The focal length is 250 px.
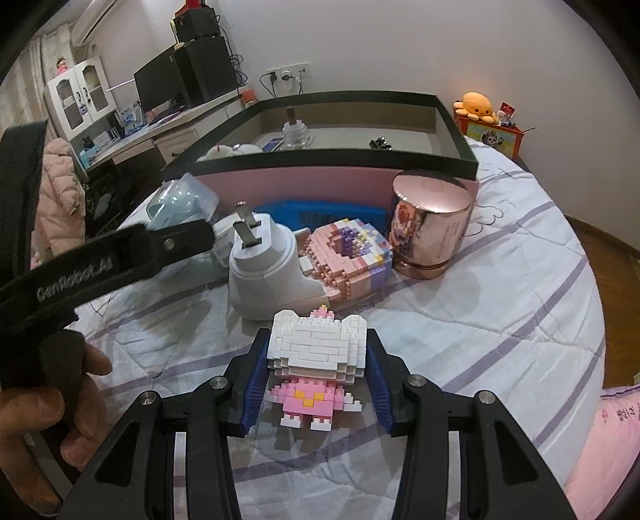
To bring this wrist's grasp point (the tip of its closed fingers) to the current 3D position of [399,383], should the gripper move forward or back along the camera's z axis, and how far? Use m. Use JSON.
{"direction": "back", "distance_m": 0.054}

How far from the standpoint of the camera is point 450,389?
0.097 meters

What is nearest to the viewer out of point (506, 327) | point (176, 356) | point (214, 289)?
point (506, 327)

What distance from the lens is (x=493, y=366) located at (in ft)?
0.321

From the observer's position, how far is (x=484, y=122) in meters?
0.718

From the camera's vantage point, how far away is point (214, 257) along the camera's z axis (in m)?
0.160

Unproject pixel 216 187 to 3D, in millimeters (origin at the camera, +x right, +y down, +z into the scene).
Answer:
(-88, -77, 198)

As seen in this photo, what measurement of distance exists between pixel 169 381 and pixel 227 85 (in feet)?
4.657

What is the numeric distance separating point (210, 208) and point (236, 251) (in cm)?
4.7

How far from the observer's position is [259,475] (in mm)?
86

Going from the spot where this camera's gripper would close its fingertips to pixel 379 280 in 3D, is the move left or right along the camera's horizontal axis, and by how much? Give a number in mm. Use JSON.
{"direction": "right", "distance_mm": 35}

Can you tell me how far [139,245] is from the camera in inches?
2.57

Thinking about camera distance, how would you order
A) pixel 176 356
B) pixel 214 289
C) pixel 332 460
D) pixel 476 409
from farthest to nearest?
pixel 214 289
pixel 176 356
pixel 332 460
pixel 476 409

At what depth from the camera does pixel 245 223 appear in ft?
0.372

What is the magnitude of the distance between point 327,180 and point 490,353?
0.491ft

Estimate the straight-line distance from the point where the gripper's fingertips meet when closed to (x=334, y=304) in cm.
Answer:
2.3

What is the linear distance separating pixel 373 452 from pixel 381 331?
2.48 inches

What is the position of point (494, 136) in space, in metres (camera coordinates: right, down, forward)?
(0.789, -0.607, 0.744)

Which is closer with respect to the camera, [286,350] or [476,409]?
[476,409]

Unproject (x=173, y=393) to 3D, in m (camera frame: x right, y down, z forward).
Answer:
(-0.085, 0.071, 0.117)

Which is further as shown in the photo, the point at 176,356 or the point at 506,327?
the point at 176,356

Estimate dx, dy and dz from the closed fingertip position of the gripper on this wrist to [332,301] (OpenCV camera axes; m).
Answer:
(0.008, -0.022, 0.005)

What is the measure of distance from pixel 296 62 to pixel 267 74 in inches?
7.07

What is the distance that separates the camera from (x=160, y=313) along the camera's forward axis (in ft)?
0.516

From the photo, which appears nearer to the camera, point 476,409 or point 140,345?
point 476,409

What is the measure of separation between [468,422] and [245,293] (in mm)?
114

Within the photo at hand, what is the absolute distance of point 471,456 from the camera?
4.6 centimetres
